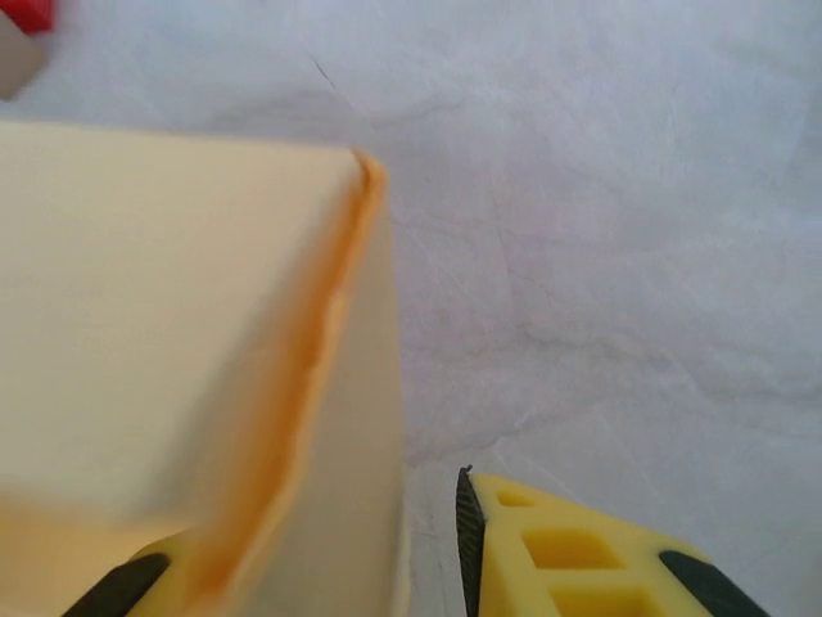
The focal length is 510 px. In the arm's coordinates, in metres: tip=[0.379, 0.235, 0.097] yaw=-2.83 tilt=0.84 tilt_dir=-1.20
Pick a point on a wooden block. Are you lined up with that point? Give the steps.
Wooden block: at (21, 54)
Spot straight below the gripper: (427, 504)
Error right in the picture ≈ -0.191 m
Error up in the picture ≈ 0.202 m
Picture right, in the arm's axes = (cos(yaw), sin(yaw)) = (cos(-2.83), sin(-2.83)) = (-0.952, -0.307)
Picture up, in the arm's axes = (-sin(yaw), cos(yaw)) = (0.307, -0.952)
Move = error right × picture right + error up × picture up = -0.191 × (-0.952, -0.307) + 0.202 × (0.307, -0.952) = (0.244, -0.134) m
New position = tip + move = (0.379, 0.235) + (0.244, -0.134) = (0.623, 0.101) m
Distance to move = √(0.244² + (-0.134)²) = 0.278 m
Lined up (within 0.02 m)? 0.278 ≥ 0.02, so no
